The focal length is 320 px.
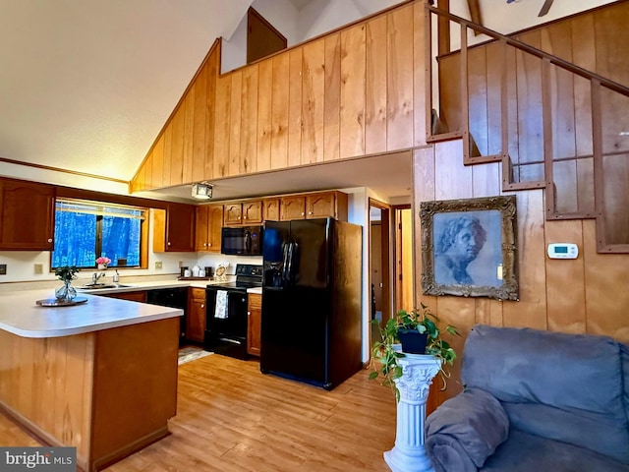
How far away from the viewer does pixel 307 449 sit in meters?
2.22

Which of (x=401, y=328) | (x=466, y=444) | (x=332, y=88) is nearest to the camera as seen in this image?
(x=466, y=444)

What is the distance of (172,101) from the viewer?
13.4 feet

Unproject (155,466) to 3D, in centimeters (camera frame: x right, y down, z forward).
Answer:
(-101, 146, 203)

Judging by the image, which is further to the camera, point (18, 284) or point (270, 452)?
point (18, 284)

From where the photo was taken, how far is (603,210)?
1.83 meters

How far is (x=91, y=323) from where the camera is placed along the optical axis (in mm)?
1943

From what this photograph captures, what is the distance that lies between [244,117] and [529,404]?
344 centimetres

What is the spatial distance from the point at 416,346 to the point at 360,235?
2.09 meters

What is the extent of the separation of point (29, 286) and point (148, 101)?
255cm

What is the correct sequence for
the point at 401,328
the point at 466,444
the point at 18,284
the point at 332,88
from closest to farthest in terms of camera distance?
the point at 466,444, the point at 401,328, the point at 332,88, the point at 18,284

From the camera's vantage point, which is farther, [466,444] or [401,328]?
[401,328]

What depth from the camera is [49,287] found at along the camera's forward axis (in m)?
3.85

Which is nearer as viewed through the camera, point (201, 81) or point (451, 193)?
point (451, 193)

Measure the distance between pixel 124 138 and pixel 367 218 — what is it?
3.24 m

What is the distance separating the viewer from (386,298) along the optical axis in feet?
15.6

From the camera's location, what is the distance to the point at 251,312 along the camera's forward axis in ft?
13.3

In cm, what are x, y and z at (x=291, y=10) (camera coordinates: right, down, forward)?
(-38, -368, 523)

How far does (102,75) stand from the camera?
3.33 metres

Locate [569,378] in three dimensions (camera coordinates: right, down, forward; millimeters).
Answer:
(1275, 710, 1603)

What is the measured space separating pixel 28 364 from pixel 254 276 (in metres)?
2.70

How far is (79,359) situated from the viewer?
6.77ft

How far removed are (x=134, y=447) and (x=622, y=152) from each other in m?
4.42
